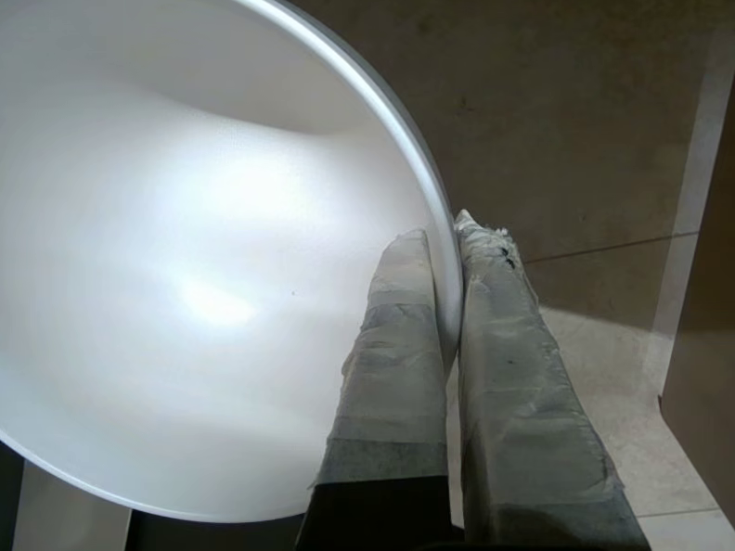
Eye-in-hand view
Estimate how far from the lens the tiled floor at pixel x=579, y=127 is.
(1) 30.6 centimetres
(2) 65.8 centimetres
2
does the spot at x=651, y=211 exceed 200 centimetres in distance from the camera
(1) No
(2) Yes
1
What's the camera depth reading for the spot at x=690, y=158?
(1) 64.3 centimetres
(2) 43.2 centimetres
1
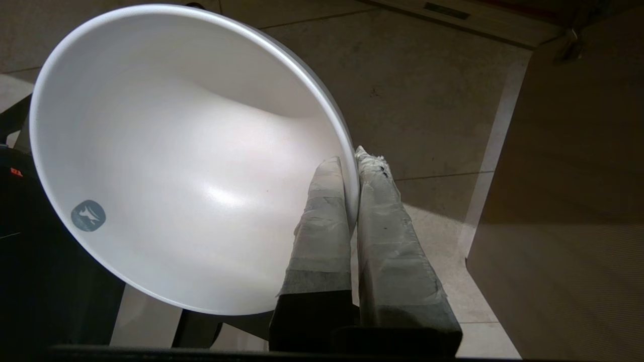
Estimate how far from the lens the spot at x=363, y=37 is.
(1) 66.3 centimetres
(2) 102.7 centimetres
1
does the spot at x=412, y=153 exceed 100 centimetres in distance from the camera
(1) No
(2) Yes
1
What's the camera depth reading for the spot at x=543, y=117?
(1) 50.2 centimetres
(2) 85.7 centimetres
1
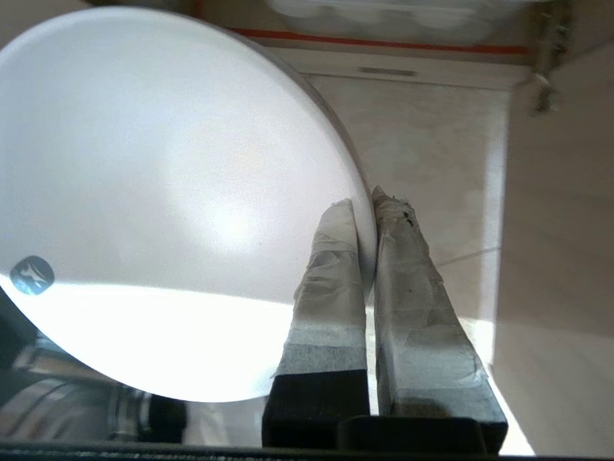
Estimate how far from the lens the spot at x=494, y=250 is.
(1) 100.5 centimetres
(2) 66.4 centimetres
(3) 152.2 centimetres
2
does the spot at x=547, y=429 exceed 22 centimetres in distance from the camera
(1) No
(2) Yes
2
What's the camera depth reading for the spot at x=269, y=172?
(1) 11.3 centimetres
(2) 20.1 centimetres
1
